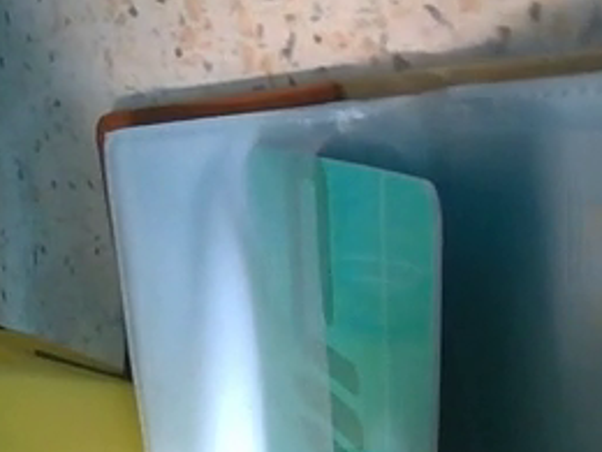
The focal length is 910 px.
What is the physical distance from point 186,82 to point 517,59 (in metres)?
0.06

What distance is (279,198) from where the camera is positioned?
0.12 meters

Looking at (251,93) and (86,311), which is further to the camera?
(86,311)

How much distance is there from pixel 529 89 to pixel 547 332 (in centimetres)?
2.4

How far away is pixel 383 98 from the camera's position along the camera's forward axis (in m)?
0.11

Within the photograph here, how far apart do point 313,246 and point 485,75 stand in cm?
3.1

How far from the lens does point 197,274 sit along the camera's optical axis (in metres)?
0.14

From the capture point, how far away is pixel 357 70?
0.362ft

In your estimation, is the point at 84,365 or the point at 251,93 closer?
the point at 251,93

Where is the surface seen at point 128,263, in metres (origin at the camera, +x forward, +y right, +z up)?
(0.150, -0.027, -0.006)

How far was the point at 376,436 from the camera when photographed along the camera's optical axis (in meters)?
0.10

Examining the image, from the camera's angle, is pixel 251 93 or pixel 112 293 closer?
pixel 251 93

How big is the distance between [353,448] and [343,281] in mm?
20

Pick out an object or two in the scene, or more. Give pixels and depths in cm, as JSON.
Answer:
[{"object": "teal-green credit card", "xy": [378, 353], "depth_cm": 10.1}]

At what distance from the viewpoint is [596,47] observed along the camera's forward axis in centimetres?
8.5

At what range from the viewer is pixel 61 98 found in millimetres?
168

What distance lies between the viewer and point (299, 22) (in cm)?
11.7

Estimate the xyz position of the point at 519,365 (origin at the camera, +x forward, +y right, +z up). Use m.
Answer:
(0.091, 0.023, -0.014)
